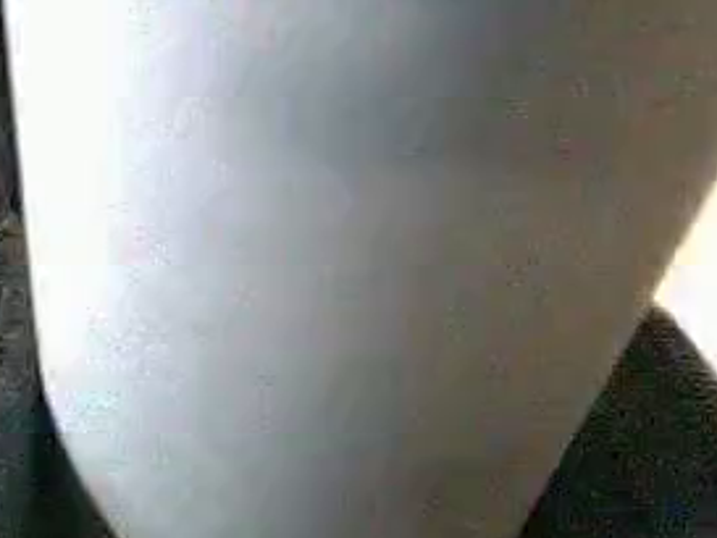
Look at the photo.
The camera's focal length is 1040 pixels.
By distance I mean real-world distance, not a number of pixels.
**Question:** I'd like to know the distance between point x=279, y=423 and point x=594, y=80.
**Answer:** 3 centimetres.

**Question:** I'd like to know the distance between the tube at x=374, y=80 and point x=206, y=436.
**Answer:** 3 centimetres.

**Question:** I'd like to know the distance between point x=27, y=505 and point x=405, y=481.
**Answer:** 3 centimetres.

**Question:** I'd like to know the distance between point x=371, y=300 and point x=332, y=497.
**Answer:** 2 centimetres.

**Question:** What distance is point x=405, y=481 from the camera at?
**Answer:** 7 centimetres.

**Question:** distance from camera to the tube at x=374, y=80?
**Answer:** 5 centimetres.

